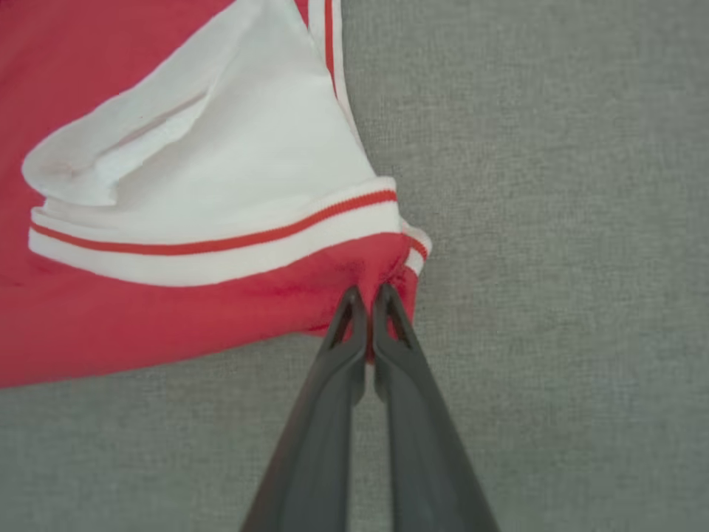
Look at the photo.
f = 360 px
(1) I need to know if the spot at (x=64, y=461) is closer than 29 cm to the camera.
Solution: yes
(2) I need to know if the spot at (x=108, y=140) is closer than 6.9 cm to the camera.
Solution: no
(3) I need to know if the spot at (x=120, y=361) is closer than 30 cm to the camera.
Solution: yes
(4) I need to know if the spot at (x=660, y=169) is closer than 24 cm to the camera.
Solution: yes
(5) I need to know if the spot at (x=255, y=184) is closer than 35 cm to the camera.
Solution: yes
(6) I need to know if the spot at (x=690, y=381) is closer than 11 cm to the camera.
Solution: no
